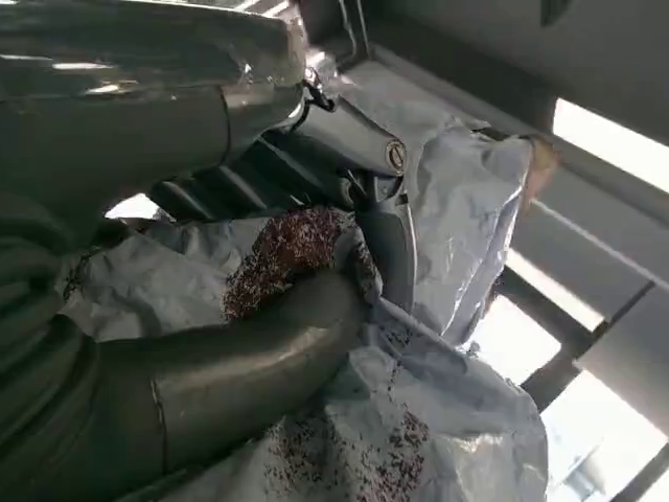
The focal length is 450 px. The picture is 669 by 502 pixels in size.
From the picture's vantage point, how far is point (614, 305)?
1.663 meters

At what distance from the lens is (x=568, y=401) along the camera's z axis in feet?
5.405

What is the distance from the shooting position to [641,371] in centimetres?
151.6

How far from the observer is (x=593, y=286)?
5.680 ft

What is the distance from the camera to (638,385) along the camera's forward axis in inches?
59.03
